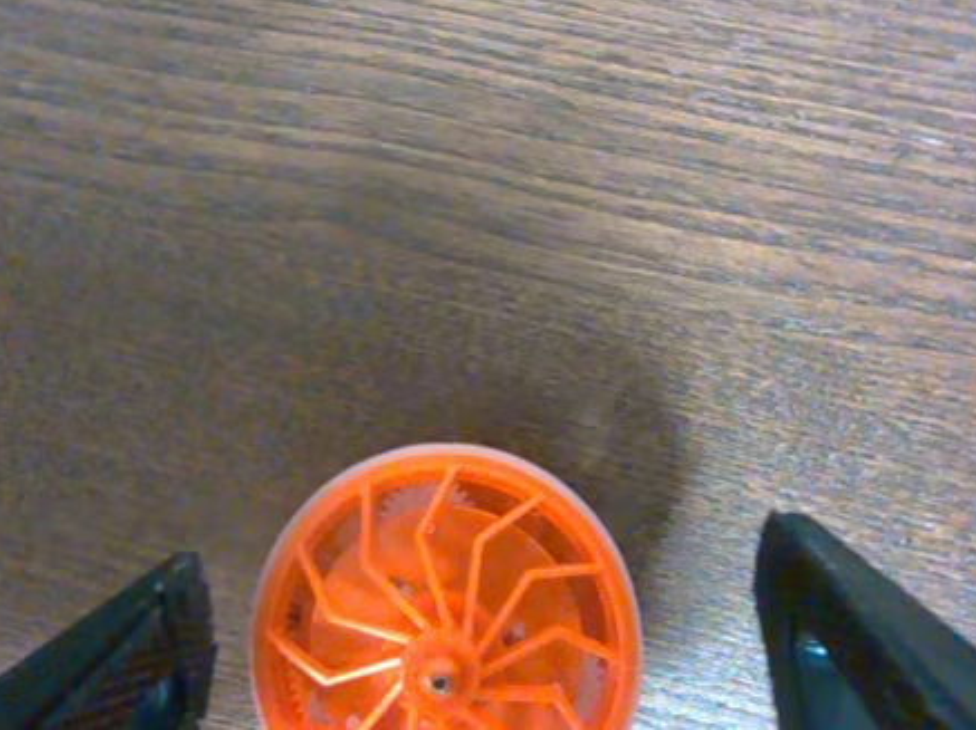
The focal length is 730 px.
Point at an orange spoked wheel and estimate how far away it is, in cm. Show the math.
Pixel: (445, 603)
Endpoints: (260, 587), (630, 587)
Span in the image = 630 - 260 = 370 px
True span ≈ 4.9 cm
Depth = focal length * true span / span in the image = 730 * 4.9 / 370 = 9.7 cm
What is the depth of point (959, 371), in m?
0.119
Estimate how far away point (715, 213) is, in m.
0.125
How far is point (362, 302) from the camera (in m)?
0.124
